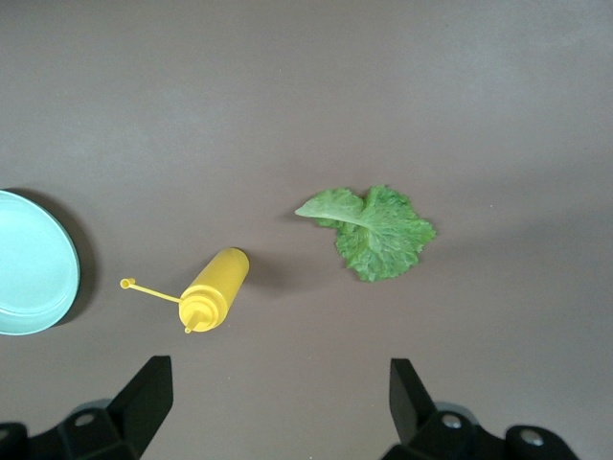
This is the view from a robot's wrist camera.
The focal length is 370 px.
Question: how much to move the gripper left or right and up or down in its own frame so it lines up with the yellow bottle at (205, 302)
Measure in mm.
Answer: left by 85, then down by 29

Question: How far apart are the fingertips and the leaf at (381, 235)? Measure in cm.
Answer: 31.8

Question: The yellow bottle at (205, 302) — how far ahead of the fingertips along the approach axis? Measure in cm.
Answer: 18.6

